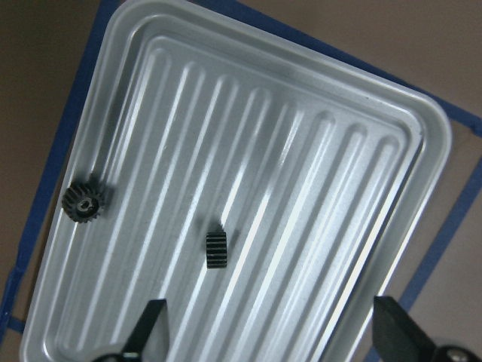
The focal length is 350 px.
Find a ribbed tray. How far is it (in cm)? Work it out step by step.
Location: (428, 127)
Endpoints: (66, 170), (396, 264)
Size in pixels = √((396 − 66)² + (264 − 170)²) = 343 px
Real size ≈ 20.6 cm
Distance from the camera = focal length × real size ÷ size in pixels = 350 × 20.6 ÷ 343 = 21.0 cm
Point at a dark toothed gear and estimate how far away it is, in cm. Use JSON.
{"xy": [84, 202], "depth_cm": 20.4}
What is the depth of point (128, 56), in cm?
19.6
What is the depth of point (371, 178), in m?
0.21
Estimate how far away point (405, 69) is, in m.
0.20
